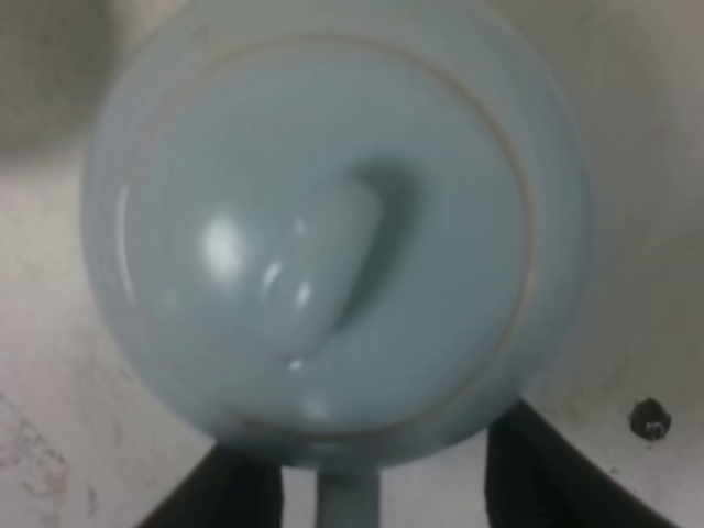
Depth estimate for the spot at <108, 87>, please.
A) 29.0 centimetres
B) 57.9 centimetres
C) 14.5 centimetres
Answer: C
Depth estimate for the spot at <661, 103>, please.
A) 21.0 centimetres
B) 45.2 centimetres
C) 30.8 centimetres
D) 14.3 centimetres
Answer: D
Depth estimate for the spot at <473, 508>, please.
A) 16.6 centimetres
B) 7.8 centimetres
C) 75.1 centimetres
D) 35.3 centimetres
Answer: A
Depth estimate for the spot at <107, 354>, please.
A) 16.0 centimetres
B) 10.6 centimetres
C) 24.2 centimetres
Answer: A
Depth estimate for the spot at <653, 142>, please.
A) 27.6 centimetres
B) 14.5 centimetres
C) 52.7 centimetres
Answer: B
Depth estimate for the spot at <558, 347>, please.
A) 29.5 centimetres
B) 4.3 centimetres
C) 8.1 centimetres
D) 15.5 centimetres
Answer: D
